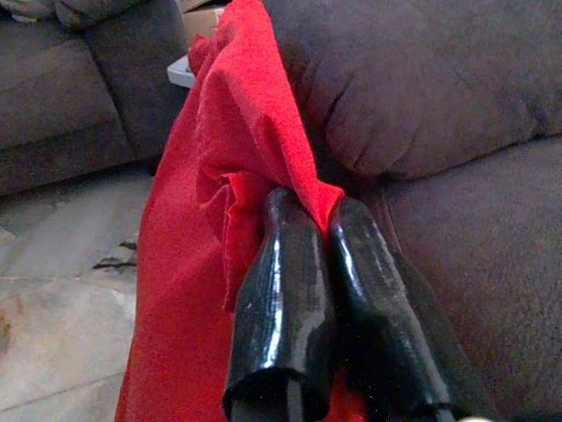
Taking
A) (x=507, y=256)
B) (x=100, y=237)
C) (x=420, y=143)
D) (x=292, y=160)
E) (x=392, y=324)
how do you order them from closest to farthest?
(x=392, y=324), (x=292, y=160), (x=507, y=256), (x=420, y=143), (x=100, y=237)

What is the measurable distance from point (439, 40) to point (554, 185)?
0.123 metres

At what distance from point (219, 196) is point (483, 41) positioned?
0.797 feet

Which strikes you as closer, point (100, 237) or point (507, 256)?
point (507, 256)

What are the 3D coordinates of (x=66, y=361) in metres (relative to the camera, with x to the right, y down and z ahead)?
(-0.400, 0.286, 0.663)

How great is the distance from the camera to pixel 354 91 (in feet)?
0.800

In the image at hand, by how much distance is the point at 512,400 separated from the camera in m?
0.170

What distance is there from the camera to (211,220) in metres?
0.111

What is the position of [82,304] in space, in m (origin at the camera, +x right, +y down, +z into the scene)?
(-0.421, 0.205, 0.756)

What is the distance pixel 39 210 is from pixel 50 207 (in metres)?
0.027

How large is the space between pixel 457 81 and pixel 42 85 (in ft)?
2.947

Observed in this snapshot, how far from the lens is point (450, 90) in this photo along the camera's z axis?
243 millimetres

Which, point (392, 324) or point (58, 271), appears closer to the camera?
point (392, 324)

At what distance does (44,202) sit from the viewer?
103.6 cm

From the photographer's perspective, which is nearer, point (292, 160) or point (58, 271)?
point (292, 160)

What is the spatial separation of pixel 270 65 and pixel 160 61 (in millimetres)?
883

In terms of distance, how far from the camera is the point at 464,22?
248mm

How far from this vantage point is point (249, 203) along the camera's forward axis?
96 mm

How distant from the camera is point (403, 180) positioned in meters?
0.272

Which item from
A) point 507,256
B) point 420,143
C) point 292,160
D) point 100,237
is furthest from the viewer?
point 100,237

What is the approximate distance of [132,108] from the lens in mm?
914

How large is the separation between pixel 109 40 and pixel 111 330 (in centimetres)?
64.7

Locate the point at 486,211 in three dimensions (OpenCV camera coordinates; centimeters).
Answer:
(13.3, 0.2, 22.9)
